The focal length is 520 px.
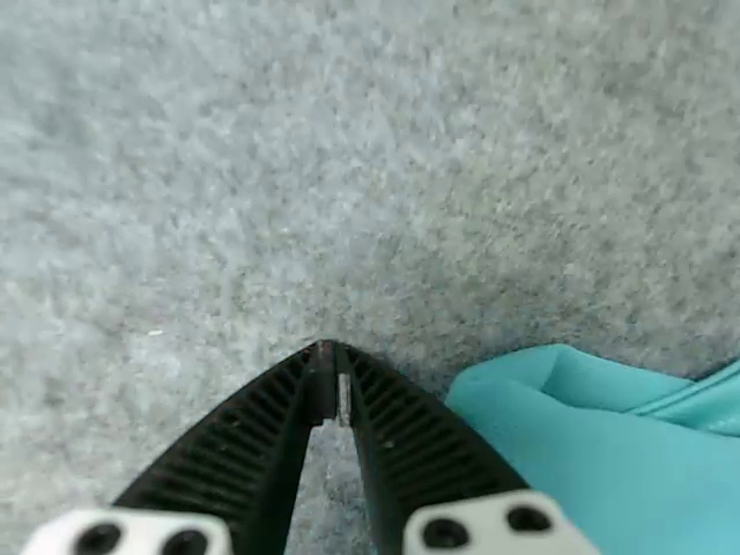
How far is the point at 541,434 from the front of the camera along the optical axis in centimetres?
12.2

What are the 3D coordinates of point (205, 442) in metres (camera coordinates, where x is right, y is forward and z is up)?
(-0.027, 0.093, -0.030)

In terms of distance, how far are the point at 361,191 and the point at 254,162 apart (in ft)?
0.07

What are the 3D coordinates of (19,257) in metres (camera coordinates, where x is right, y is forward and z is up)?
(-0.069, 0.108, 0.003)

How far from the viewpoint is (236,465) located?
0.09 m

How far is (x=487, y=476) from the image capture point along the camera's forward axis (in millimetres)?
85

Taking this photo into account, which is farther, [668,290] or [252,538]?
[668,290]

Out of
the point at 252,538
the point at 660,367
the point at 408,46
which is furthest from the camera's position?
the point at 660,367

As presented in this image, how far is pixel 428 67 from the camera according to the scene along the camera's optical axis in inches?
4.06

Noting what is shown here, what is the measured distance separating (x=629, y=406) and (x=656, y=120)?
0.212 ft

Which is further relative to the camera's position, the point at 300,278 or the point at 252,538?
the point at 300,278

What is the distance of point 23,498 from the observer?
0.412 feet

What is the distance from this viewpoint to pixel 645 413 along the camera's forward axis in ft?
0.41

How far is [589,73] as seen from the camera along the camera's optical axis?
0.10 metres

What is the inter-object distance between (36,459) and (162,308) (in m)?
0.05

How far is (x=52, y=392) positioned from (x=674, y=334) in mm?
142

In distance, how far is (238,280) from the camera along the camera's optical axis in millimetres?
113
